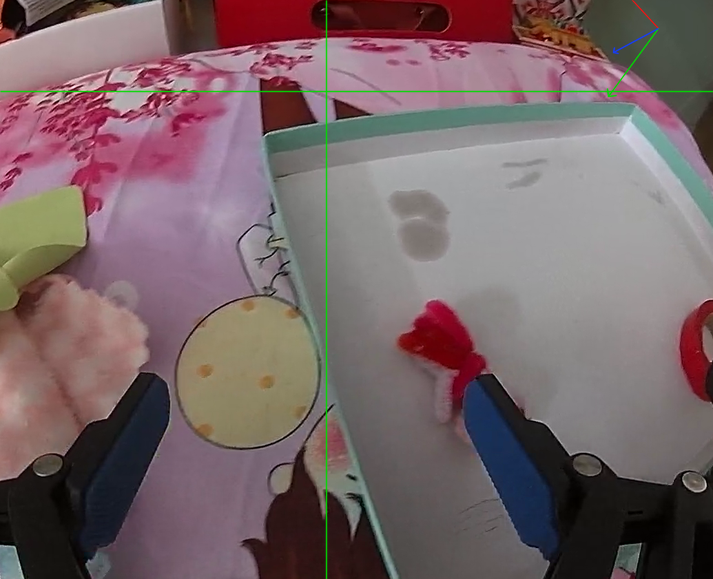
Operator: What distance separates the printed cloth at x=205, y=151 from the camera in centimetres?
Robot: 22.2cm
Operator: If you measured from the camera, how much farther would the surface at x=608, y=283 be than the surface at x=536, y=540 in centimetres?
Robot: 14.0cm
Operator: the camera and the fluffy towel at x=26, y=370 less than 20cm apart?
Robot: Yes
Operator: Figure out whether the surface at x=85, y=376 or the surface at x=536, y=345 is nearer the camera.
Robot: The surface at x=85, y=376
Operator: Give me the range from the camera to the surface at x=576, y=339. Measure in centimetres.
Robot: 18.9cm
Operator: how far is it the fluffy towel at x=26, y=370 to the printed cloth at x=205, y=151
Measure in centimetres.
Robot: 15.8cm
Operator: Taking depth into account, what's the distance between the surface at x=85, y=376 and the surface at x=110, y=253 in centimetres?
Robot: 7.5cm
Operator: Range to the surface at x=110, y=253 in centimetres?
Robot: 18.3cm
